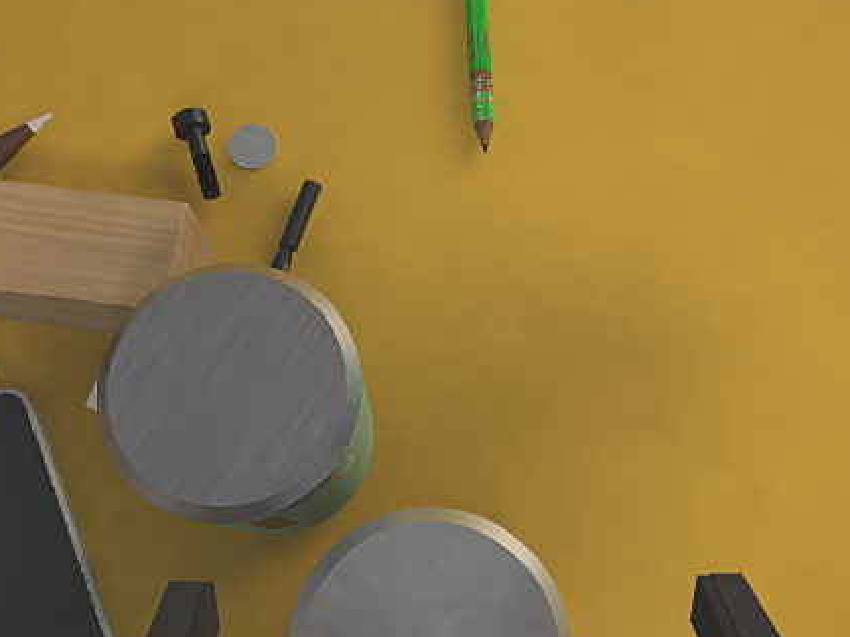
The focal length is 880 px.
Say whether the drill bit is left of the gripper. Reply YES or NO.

YES.

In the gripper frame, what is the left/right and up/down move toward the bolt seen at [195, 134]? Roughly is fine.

Left 10 centimeters, up 4 centimeters.

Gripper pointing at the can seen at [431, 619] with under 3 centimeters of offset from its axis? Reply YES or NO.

NO.

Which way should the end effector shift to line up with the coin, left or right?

Left.

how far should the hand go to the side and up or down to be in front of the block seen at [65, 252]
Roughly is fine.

Left 13 centimeters, up 1 centimeter.

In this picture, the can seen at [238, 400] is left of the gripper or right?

Left.

